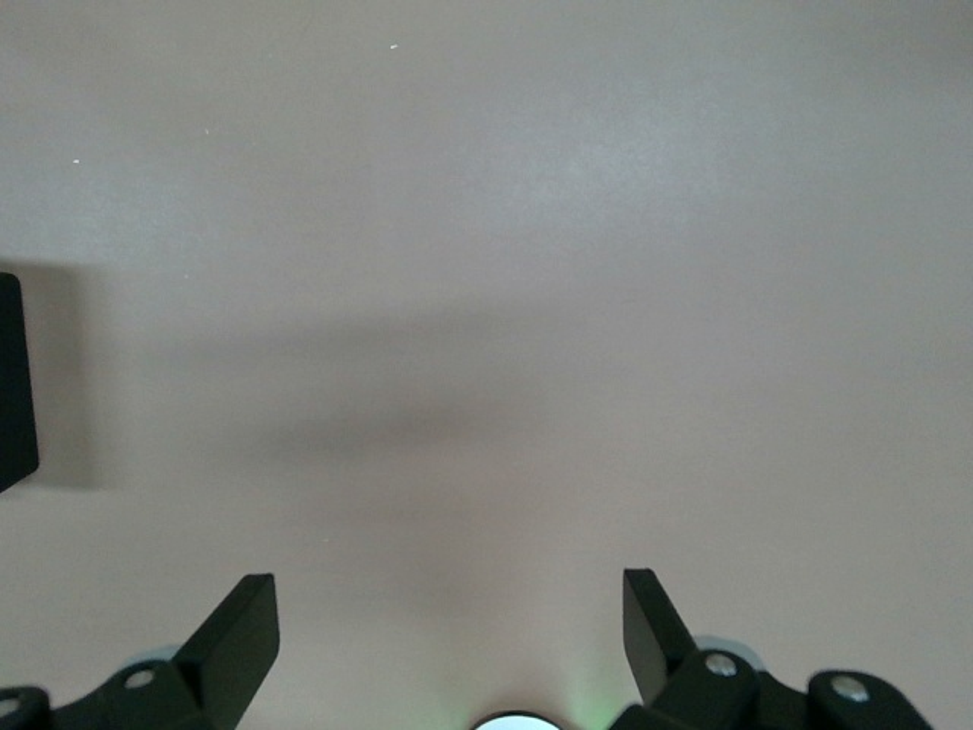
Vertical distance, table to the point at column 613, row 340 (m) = 0.000
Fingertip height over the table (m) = 0.438
